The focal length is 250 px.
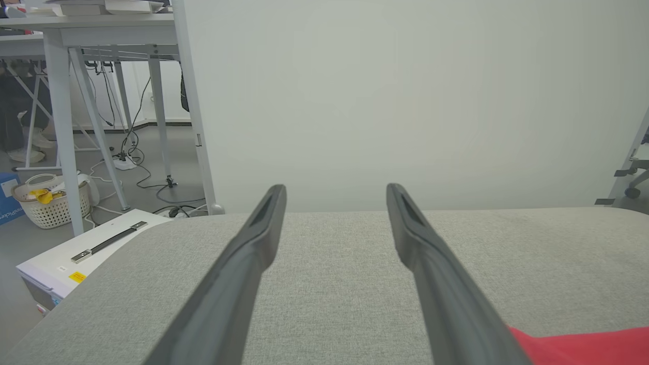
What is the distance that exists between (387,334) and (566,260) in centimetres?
28.5

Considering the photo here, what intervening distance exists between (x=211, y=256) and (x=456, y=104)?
61.2 cm

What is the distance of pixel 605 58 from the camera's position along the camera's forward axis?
555 millimetres

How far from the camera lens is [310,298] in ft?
0.929

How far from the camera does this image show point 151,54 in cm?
111.1

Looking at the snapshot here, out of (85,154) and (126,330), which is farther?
(85,154)

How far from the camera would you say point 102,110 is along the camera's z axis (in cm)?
193.2

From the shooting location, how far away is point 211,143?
64.1 cm

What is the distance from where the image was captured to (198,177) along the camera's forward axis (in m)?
1.411

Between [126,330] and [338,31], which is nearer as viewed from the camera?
[126,330]

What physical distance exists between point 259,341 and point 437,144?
58.2 centimetres

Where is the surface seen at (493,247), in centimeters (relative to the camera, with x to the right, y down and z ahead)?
(24.4, 9.4, 35.8)

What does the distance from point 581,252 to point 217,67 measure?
760 millimetres

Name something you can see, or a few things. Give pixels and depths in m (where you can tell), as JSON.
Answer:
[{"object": "garment", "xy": [589, 349]}, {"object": "basket", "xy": [49, 208], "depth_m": 0.839}]

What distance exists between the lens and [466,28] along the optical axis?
54.2 cm

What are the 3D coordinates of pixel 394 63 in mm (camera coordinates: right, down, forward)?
(162, -275, 572)

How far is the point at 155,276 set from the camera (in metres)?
0.322

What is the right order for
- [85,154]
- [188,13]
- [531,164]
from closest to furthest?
[188,13], [531,164], [85,154]
